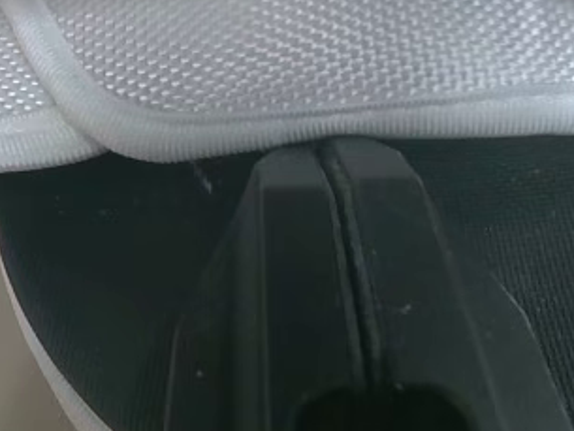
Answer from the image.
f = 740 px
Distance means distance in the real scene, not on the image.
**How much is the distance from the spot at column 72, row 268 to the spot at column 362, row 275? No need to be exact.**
6 cm

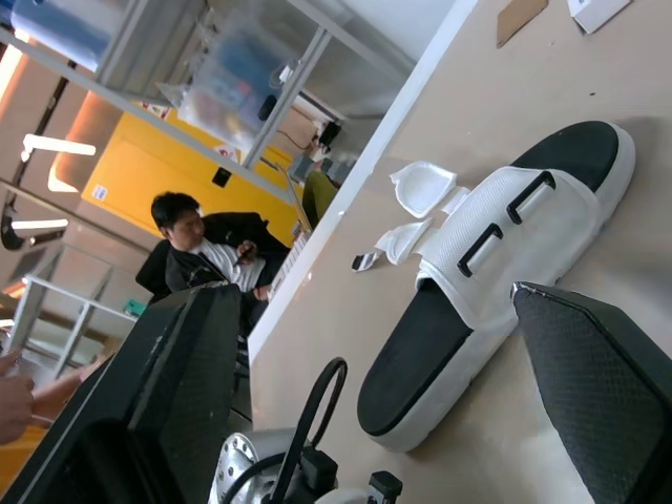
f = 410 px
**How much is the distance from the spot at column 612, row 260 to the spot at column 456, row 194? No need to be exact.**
13 cm

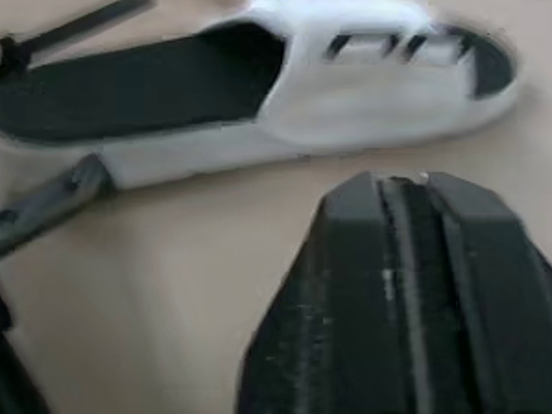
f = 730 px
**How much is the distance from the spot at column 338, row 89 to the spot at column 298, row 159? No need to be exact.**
4 cm

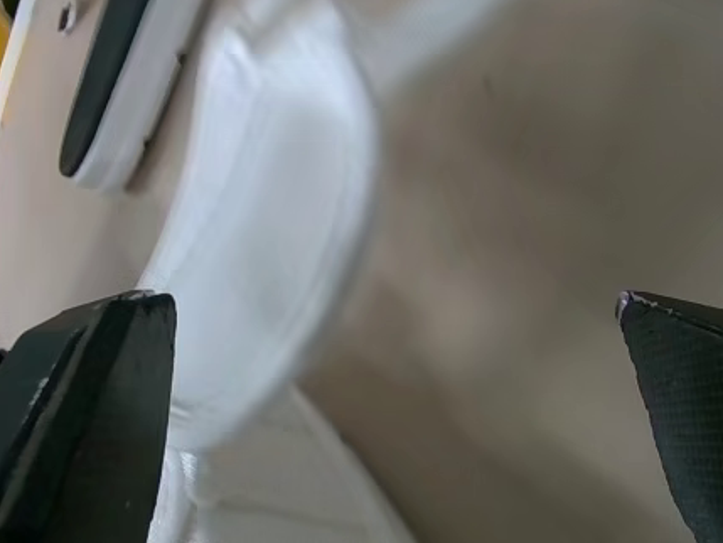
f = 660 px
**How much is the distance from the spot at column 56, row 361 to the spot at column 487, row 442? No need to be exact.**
9 cm

